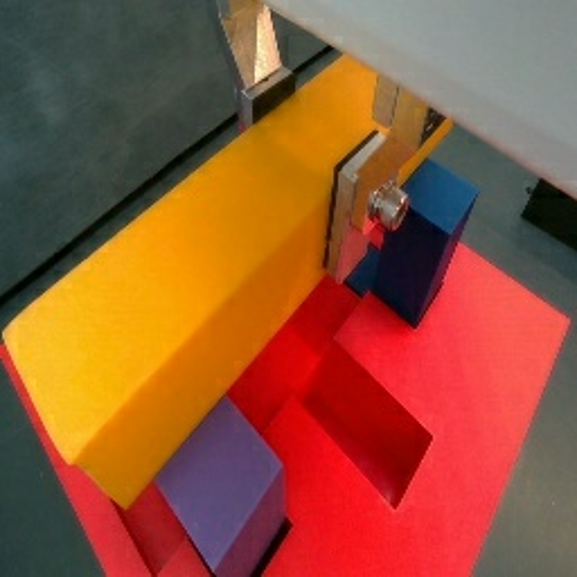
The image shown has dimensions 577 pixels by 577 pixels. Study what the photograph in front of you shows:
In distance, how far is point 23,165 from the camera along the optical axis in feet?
0.928

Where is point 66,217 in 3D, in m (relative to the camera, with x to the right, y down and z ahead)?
(-0.184, -0.047, 0.300)

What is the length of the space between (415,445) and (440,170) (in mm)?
106

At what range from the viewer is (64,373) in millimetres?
85

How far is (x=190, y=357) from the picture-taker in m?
0.095

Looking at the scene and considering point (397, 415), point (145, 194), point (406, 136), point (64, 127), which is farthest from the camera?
point (145, 194)

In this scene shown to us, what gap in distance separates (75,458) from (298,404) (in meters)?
0.116

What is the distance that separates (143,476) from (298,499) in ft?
0.257

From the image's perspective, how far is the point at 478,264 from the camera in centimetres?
21.7

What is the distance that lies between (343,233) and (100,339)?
77mm

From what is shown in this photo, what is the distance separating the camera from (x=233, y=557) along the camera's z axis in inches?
4.36

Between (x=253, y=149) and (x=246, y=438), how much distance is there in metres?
0.073

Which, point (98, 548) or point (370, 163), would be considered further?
point (98, 548)

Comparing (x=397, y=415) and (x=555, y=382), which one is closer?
(x=397, y=415)

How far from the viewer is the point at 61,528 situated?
7.98 inches

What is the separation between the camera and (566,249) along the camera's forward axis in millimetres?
292

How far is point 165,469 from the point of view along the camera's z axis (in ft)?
0.367

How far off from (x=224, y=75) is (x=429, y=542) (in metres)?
0.360

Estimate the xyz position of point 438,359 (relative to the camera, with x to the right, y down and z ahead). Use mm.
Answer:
(84, 28, 188)

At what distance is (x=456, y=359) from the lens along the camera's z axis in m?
0.188

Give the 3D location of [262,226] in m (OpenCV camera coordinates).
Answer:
(-0.006, -0.015, 0.107)

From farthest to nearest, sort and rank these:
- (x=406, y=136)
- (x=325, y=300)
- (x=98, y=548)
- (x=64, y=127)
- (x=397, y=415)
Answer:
1. (x=64, y=127)
2. (x=325, y=300)
3. (x=397, y=415)
4. (x=98, y=548)
5. (x=406, y=136)

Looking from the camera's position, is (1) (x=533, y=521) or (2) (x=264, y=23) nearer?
(2) (x=264, y=23)
